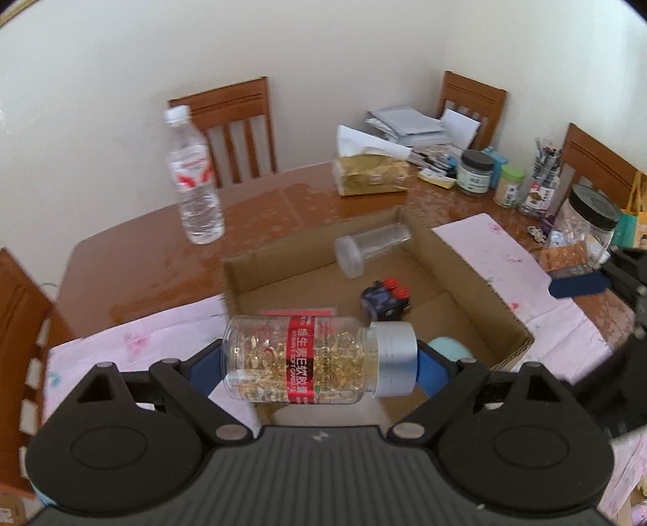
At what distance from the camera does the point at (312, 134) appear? 125.6 centimeters.
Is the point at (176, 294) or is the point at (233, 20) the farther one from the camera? The point at (233, 20).
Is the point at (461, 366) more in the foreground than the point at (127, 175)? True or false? True.
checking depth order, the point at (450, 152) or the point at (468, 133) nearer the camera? The point at (450, 152).
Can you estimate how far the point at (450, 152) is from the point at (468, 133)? 69.9 centimeters.
